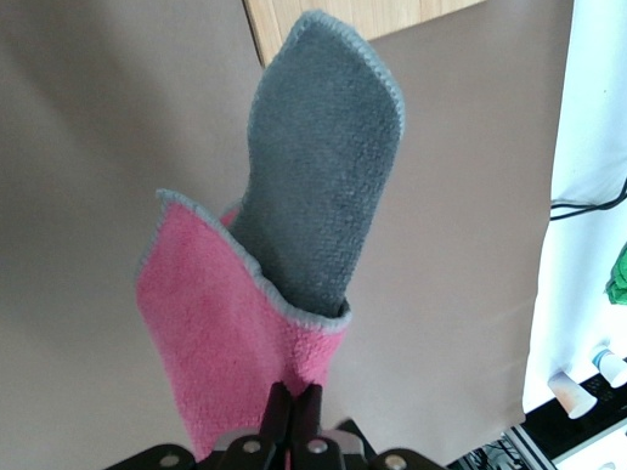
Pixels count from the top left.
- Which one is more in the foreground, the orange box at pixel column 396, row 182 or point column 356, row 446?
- not in the image
